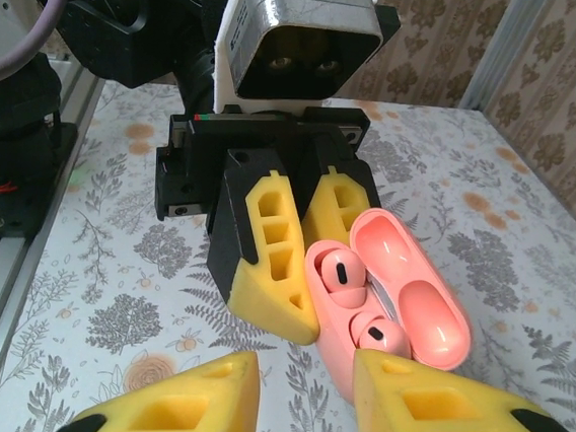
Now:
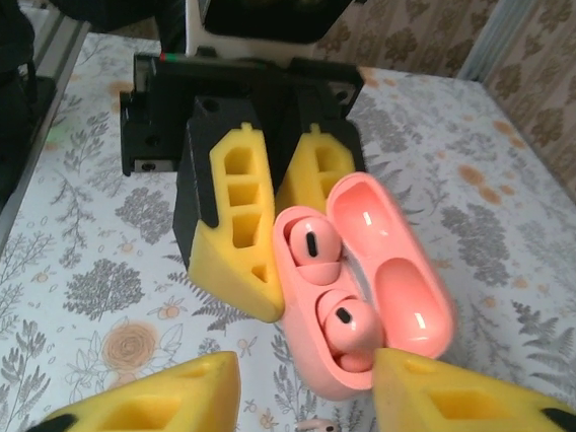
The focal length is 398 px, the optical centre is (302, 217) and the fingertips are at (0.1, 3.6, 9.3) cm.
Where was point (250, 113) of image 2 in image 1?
[276, 161]
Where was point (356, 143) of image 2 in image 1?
[369, 181]
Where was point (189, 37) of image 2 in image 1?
[217, 98]
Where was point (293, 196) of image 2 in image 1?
[317, 230]
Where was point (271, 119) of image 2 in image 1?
[291, 162]
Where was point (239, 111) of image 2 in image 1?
[267, 160]
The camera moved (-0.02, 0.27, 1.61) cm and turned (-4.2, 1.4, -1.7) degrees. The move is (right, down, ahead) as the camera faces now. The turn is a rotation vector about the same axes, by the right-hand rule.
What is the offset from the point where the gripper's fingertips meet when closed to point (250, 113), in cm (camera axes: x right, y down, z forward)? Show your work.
Same point in image 1: (276, 161)
Lens distortion: too large to triangulate
Depth ≈ 14.0 cm
Right of the camera = (x - centre x) * depth / focal length = (250 - 302) * 14.0 / 398 = -1.8 cm
Down from the camera = (y - centre y) * depth / focal length = (113 - 217) * 14.0 / 398 = -3.7 cm
Offset = (right, down, depth) - fingertips = (-1.8, -3.7, 14.0) - (0.1, 3.6, 9.3) = (-1.9, -7.3, 4.7) cm
Between the fingers? no
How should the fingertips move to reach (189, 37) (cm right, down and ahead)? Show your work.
Same point in image 1: (217, 98)
Lens distortion: too large to triangulate
Depth ≈ 15.5 cm
Right of the camera = (x - centre x) * depth / focal length = (189 - 302) * 15.5 / 398 = -4.4 cm
Down from the camera = (y - centre y) * depth / focal length = (37 - 217) * 15.5 / 398 = -7.0 cm
Offset = (right, down, depth) - fingertips = (-4.4, -7.0, 15.5) - (0.1, 3.6, 9.3) = (-4.5, -10.6, 6.2) cm
Between the fingers? no
